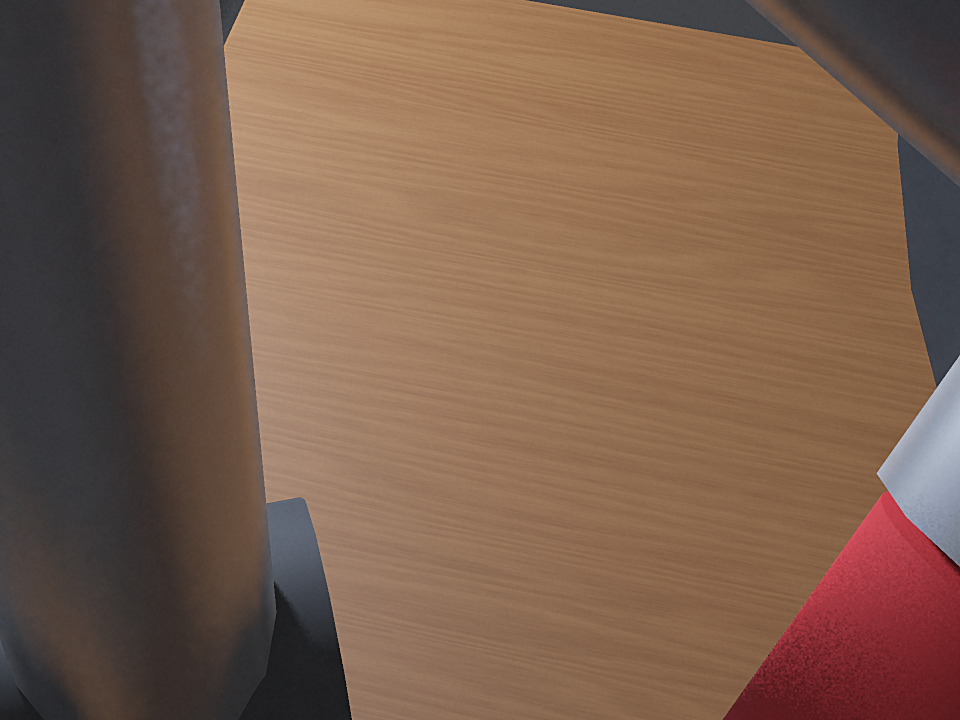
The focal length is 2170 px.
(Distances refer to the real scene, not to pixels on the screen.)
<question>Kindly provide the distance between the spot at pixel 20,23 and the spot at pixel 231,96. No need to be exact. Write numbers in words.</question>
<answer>sixty-four centimetres</answer>
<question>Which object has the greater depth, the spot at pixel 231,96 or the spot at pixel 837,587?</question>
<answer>the spot at pixel 231,96</answer>
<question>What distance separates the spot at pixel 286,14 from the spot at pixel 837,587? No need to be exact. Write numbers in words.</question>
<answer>seventy-five centimetres</answer>
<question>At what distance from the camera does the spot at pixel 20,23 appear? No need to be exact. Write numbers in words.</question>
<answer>thirty-four centimetres</answer>
